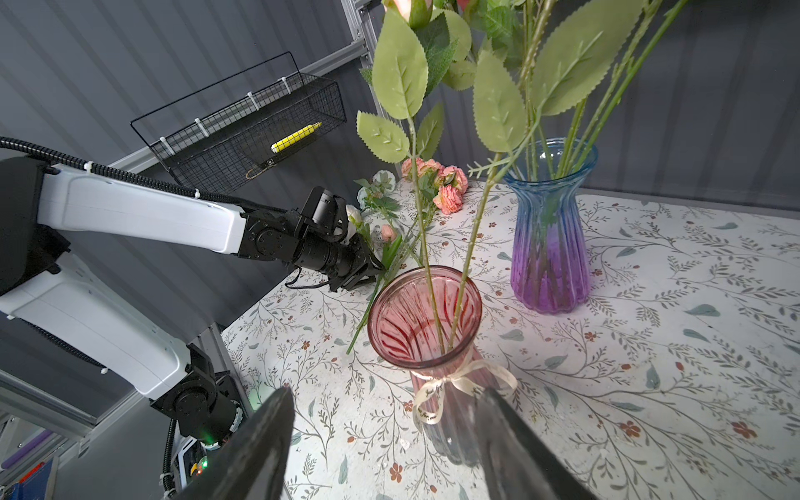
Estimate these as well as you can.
Operator: Supposing the image were spun a quarter turn four times, would the blue-to-purple vase located at 548,264 lie to the right or left of the pink vase located at 401,327?
Robot: right
Operator: From the camera's view, can you rule out the blue-to-purple vase located at 548,264 being to the right of the pink vase located at 401,327?
Robot: no
